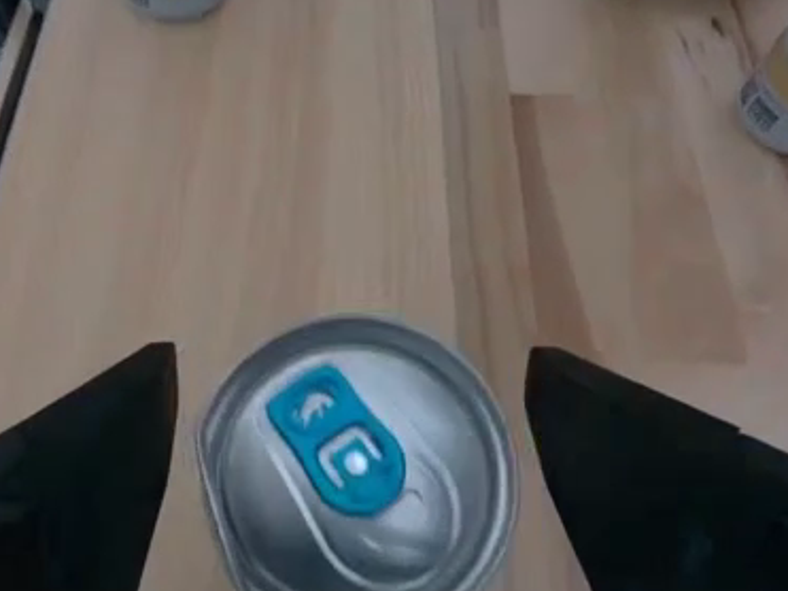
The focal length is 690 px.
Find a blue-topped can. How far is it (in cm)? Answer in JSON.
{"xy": [357, 462], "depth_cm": 10.7}
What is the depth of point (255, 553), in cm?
10.2
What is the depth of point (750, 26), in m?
0.40
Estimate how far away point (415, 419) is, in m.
0.11
